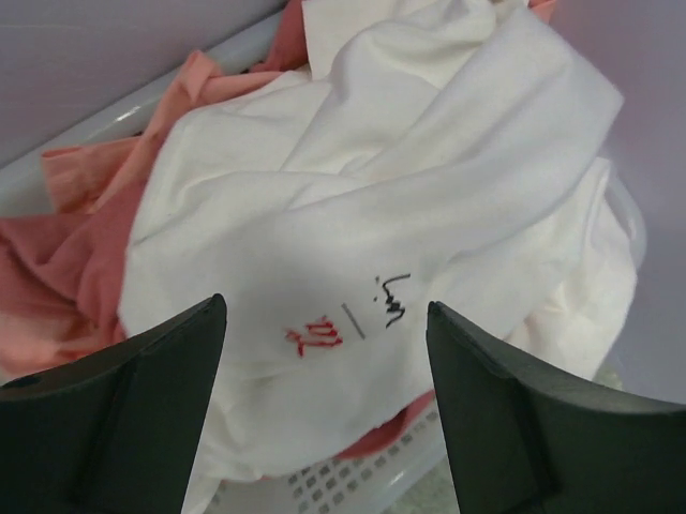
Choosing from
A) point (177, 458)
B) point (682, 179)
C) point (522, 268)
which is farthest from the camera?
point (682, 179)

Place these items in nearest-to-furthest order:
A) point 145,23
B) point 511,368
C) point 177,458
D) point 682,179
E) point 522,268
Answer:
point 511,368 → point 177,458 → point 145,23 → point 522,268 → point 682,179

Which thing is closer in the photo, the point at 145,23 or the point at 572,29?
the point at 145,23

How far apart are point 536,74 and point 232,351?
0.189 m

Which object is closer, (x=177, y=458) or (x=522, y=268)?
(x=177, y=458)

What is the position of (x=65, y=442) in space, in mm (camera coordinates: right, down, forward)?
(-43, 29, 65)

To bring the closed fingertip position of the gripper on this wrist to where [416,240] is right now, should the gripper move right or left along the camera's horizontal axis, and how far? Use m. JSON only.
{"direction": "right", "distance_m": 0.037}

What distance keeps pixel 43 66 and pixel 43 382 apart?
17.4cm

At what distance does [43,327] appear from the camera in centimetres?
20.0

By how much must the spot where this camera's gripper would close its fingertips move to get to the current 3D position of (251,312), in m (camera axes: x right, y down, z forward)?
(-0.032, 0.004, 0.027)

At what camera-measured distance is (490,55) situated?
0.193m

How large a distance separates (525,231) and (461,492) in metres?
0.155

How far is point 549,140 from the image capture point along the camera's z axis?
0.192 metres

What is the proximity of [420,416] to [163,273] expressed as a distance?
0.566 ft

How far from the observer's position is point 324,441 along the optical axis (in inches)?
8.51

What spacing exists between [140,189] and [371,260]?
138 mm

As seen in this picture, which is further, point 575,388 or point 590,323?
point 590,323

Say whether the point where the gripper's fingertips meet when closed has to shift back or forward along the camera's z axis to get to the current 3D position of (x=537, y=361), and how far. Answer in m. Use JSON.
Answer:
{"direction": "back", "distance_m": 0.055}

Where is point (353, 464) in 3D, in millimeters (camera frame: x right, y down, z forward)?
(7, 123, 252)

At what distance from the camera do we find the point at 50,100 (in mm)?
202

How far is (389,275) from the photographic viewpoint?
17.1 centimetres

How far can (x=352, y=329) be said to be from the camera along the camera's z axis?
0.175m

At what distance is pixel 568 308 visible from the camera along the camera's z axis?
0.823 feet

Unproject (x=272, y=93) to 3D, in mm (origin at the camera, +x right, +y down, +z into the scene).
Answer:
(-37, -89, 223)

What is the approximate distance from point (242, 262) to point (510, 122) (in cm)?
13.4

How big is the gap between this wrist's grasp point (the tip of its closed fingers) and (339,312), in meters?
0.023

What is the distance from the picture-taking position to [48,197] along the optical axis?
22.1 centimetres
